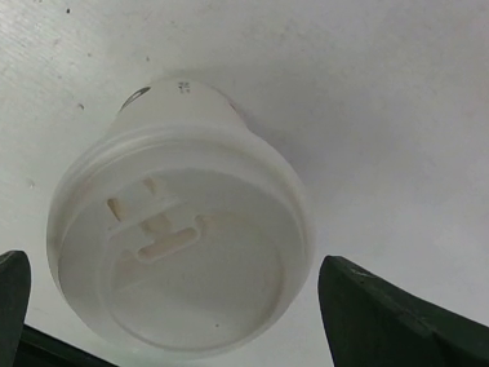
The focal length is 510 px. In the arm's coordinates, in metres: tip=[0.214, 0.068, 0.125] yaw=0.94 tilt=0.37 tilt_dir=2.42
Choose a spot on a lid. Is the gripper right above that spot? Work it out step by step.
Lid: pixel (179, 235)
Where the gripper would land: (171, 251)
Error right in the picture ≈ 0.002 m
Error up in the picture ≈ 0.005 m
Picture right, in the arm's axes = (cos(yaw), sin(yaw)) = (cos(0.94), sin(0.94)) = (0.590, 0.808)
Picture up, in the arm's axes = (-sin(yaw), cos(yaw)) = (-0.808, 0.590)
Move = error right * picture right + error up * picture up = 0.002 * (0.590, 0.808) + 0.005 * (-0.808, 0.590) = (-0.003, 0.005) m
Goal = tip + move = (0.214, 0.068) + (-0.003, 0.005) = (0.211, 0.073) m
Length of the move = sqrt((-0.003)^2 + 0.005^2) = 0.006 m
Lined up (within 0.02 m)? 0.006 < 0.02, so yes
